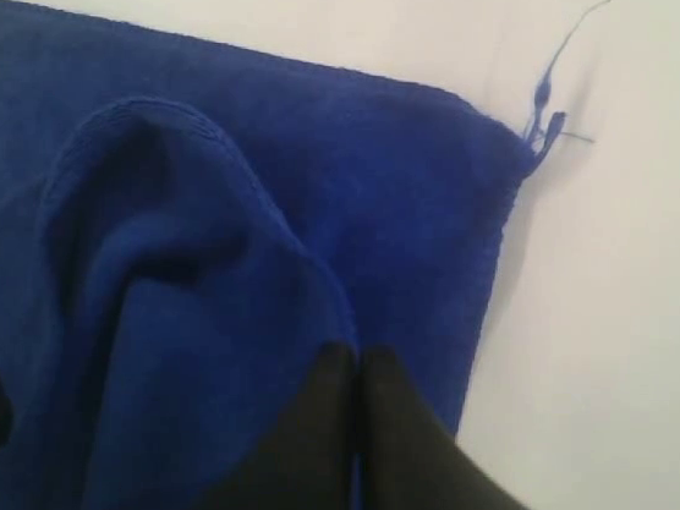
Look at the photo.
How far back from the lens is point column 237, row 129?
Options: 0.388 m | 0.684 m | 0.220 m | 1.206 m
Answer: 0.220 m
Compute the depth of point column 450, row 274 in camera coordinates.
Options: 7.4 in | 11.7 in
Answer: 7.4 in
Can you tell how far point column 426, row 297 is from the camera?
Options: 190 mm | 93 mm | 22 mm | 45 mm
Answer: 190 mm
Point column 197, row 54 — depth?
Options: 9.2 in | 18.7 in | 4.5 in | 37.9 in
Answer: 9.2 in
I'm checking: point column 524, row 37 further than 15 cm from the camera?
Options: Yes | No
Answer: Yes
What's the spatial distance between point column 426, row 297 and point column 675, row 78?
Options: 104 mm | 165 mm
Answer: 104 mm
